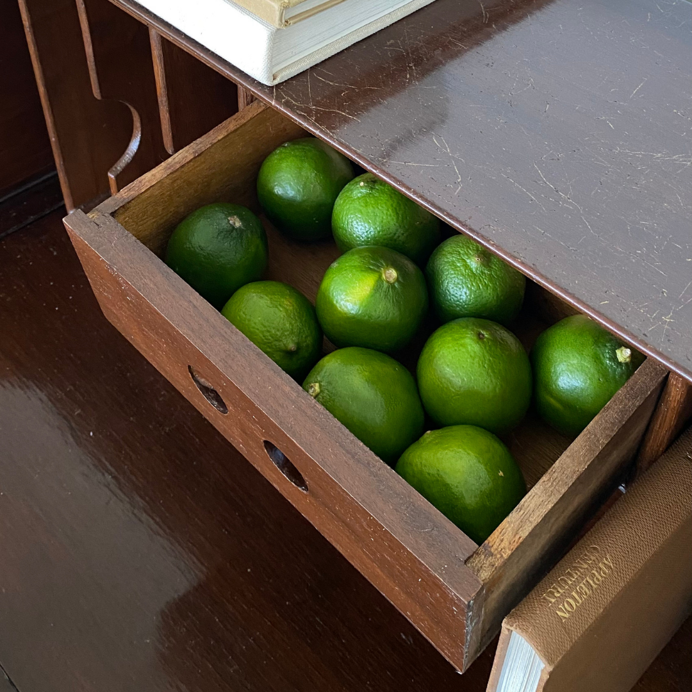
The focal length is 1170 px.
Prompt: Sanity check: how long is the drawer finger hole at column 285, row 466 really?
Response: 3.1 centimeters

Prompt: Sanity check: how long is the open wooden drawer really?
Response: 25.2 centimeters

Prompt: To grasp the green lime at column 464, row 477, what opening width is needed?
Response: 5.2 centimeters

